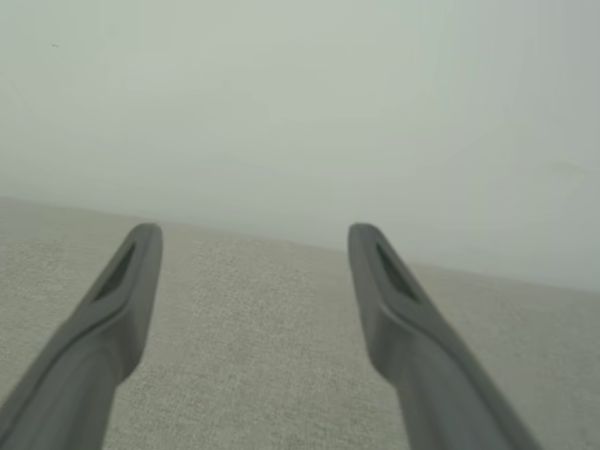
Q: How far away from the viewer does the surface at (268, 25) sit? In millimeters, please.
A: 543
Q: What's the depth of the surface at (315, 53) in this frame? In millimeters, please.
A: 548
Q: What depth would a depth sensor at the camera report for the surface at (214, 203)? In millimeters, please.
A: 659
